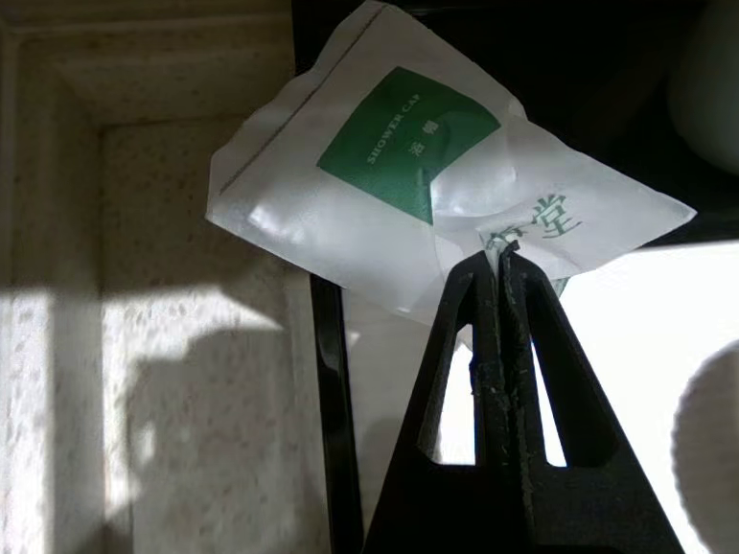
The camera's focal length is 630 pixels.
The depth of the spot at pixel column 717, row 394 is 215mm.
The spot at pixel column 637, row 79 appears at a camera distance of 250mm.
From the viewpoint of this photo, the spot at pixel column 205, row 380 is 253mm away.
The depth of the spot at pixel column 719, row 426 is 212mm.
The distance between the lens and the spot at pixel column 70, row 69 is 259mm.
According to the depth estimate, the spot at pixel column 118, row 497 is 239mm from the camera.
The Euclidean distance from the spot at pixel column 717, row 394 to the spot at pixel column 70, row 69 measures 277mm.
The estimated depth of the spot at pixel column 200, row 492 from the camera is 239mm.
